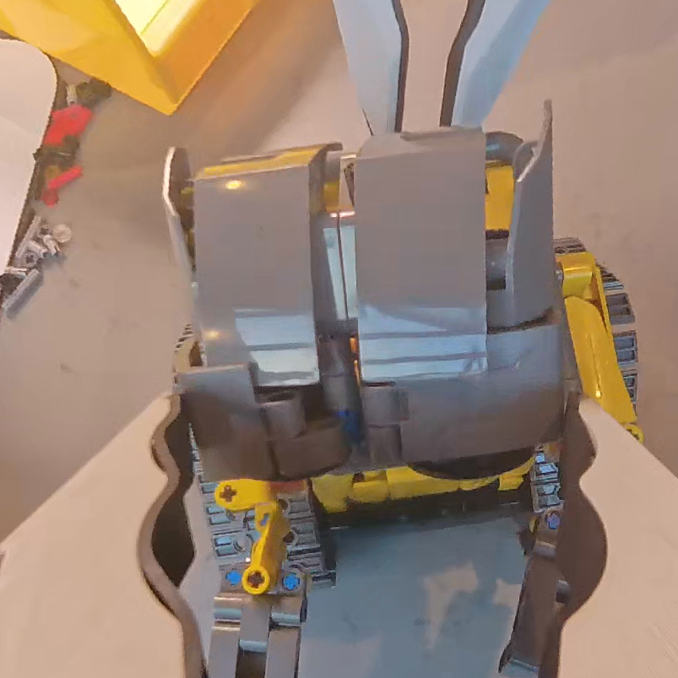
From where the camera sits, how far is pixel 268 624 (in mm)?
170

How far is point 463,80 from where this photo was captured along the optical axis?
17.6 centimetres

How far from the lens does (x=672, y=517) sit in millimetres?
92

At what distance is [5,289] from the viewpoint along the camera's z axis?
1.120 feet

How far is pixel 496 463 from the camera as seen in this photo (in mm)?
144
